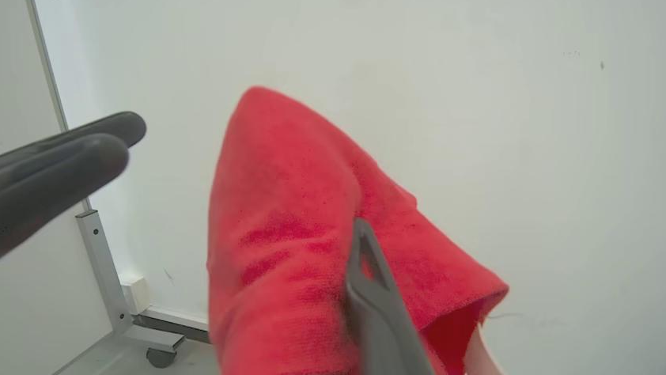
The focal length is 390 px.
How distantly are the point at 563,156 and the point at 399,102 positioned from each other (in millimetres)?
231

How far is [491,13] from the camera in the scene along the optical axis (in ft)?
1.573

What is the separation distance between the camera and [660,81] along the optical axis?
425 mm

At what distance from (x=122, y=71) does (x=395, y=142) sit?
557 millimetres

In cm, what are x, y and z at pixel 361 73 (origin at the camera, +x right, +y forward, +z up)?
(4.1, 57.3, 16.9)

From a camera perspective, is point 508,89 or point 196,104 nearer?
point 508,89

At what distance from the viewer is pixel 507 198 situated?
539 millimetres

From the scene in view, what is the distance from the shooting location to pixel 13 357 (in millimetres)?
684

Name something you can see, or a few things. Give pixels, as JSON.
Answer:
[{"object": "clothing", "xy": [289, 240]}]

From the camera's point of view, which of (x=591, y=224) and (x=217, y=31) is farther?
(x=217, y=31)

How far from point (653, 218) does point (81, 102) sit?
3.282 feet

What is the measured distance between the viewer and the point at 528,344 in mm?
590

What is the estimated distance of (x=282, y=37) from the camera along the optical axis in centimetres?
60.8

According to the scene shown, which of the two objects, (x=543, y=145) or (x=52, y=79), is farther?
(x=52, y=79)

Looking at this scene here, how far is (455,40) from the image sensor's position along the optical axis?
50.7cm

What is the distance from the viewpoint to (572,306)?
54.5 cm

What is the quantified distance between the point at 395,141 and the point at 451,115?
3.49 inches

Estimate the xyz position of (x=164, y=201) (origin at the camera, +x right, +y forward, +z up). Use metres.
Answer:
(-0.352, 0.824, -0.029)
